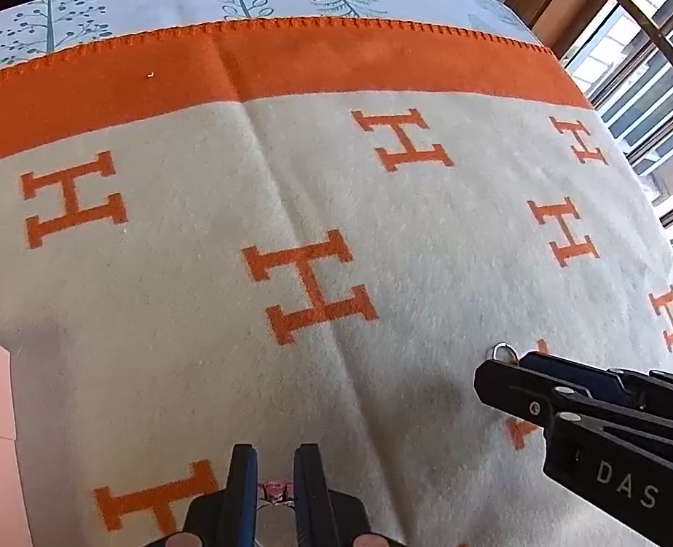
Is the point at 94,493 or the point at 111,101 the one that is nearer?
the point at 94,493

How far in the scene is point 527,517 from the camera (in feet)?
0.572

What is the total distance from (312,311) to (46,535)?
0.456ft

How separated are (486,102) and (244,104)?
6.60 inches

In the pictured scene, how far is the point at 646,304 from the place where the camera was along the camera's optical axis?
0.262 m

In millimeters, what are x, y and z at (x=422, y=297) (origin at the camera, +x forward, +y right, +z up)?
(202, 39, -10)

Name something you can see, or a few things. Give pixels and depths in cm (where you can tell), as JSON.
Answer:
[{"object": "blanket", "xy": [196, 306], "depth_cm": 17.0}, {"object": "small ring", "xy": [272, 518]}]

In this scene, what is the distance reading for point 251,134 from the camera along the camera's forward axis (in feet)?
0.702

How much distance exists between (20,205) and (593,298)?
31.1cm

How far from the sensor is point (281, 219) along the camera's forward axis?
198 mm

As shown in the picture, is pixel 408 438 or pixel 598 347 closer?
pixel 408 438

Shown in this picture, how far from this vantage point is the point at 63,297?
0.155 metres

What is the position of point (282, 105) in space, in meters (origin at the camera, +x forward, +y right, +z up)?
(0.228, -0.026, 0.091)

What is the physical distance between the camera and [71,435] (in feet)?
0.445

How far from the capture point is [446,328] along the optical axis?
0.655 ft

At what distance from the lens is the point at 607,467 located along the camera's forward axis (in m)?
0.090

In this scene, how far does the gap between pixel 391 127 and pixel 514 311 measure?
0.390 feet

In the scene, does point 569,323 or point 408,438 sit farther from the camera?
point 569,323
